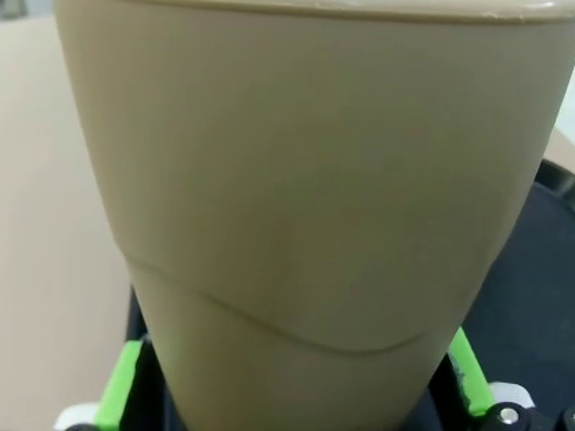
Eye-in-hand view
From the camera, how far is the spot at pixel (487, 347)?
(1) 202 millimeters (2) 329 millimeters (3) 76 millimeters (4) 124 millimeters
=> 1
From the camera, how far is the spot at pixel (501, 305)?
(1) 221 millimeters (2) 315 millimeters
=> 1
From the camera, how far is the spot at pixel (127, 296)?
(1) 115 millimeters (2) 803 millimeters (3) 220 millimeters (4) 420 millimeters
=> 3
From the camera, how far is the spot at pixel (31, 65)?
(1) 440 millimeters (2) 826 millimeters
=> 1
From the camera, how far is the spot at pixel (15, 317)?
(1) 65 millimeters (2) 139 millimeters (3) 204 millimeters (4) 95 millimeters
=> 3
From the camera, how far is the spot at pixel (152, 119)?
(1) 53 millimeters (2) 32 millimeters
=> 1
